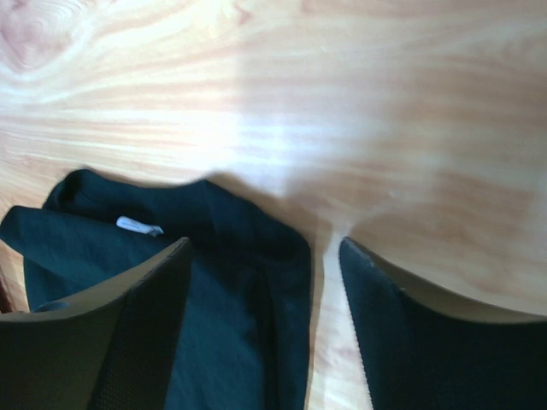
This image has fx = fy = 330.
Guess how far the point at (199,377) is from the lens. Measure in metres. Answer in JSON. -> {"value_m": 0.191}
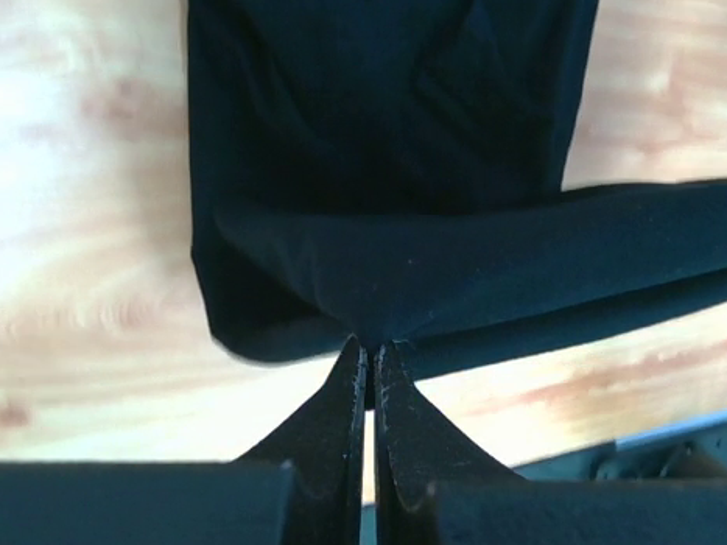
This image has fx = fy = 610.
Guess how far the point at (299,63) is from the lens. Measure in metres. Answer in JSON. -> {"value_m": 0.298}
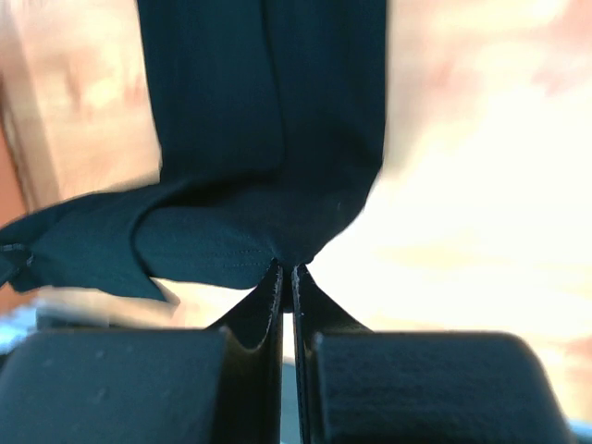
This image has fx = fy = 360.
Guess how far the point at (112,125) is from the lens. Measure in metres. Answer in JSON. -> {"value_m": 0.371}
